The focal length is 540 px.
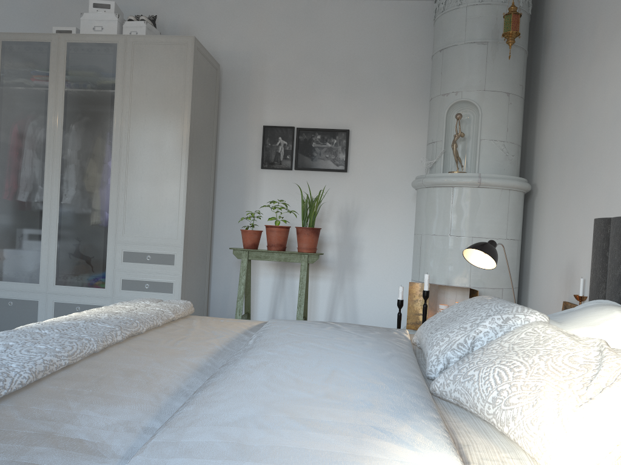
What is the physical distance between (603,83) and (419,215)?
4.46ft

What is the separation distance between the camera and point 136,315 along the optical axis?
6.02 ft

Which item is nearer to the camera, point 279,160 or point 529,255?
point 529,255

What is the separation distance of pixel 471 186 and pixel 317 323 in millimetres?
1834

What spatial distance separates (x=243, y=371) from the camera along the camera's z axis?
123cm

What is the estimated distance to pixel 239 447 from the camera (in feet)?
2.90

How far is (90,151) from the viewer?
6.20m

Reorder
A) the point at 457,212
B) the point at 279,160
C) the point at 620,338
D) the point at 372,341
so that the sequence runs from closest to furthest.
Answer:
the point at 620,338 < the point at 372,341 < the point at 457,212 < the point at 279,160

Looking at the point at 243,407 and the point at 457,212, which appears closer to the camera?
the point at 243,407

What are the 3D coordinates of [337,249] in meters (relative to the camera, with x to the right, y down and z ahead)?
(0.21, 0.06, 4.23)

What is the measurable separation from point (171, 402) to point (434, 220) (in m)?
2.62

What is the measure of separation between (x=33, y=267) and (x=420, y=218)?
466cm

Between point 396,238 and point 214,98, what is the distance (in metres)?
1.76

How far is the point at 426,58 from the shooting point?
413 centimetres

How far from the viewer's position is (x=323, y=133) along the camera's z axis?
13.8 ft

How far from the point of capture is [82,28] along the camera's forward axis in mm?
3792

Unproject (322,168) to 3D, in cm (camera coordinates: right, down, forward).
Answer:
(10, -58, 422)

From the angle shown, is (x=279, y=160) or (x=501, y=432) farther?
(x=279, y=160)

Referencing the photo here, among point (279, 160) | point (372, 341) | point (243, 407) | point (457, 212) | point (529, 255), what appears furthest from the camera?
point (279, 160)

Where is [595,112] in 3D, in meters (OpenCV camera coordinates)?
(1.42, -0.65, 2.68)

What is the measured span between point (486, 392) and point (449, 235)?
7.76 ft

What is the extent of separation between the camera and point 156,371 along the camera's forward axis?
4.38 ft

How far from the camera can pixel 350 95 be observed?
4201 mm
